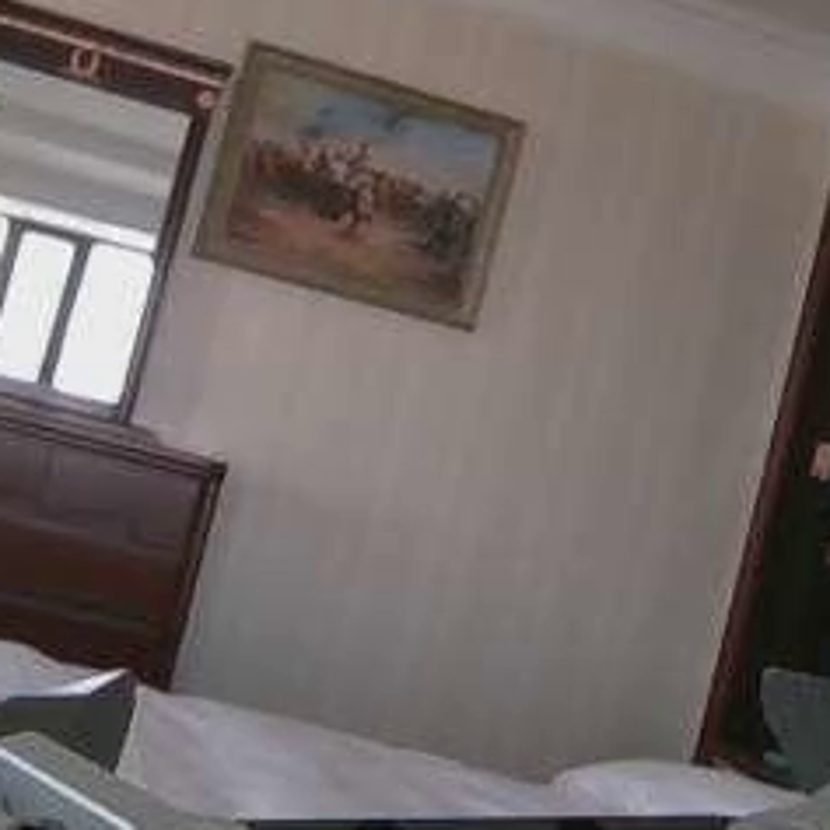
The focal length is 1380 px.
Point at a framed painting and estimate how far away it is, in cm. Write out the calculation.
Position in the image: (358, 187)
Edges: (219, 147), (499, 224)
Apparent span = √((499 − 219)² + (224 − 147)²) = 290 px
Real span ≈ 81.3 cm
Depth = focal length × real span / apparent span = 1380 × 81.3 / 290 = 386.9 cm
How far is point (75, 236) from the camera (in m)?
3.639
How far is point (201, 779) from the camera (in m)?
1.330
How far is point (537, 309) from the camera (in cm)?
394.1
